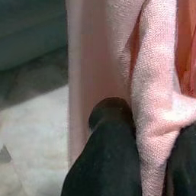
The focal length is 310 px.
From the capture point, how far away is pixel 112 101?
8.1cm

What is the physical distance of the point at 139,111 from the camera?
0.069m

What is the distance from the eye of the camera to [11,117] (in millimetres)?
929

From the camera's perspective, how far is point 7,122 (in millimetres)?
927

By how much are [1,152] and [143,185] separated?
2.932 ft

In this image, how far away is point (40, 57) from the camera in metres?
0.963

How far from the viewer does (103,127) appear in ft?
0.231

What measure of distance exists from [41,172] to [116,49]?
0.824 metres

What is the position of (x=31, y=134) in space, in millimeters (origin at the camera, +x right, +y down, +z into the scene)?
(-188, 104, 895)

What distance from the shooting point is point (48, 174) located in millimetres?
849

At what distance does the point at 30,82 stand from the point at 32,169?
25.9cm

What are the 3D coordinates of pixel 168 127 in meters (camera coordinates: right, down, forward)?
(0.016, 0.007, 0.067)

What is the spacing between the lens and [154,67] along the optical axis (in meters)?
0.068

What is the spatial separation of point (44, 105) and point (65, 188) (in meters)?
0.861
